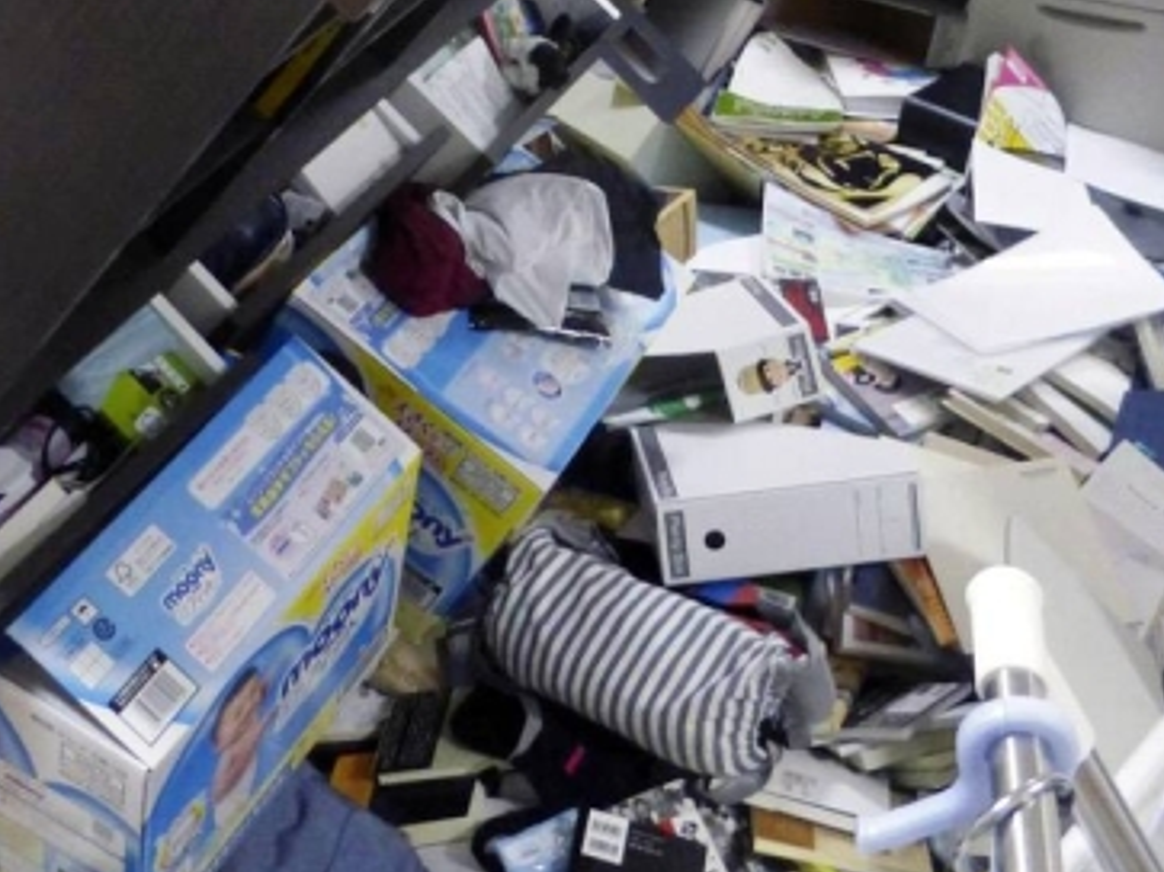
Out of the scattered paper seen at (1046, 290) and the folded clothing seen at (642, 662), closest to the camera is the folded clothing.
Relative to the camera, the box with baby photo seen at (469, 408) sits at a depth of 2.6 m.
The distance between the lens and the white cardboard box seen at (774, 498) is 2.8 m.
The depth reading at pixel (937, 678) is 2.8 m.
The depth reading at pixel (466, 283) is 2.7 m.
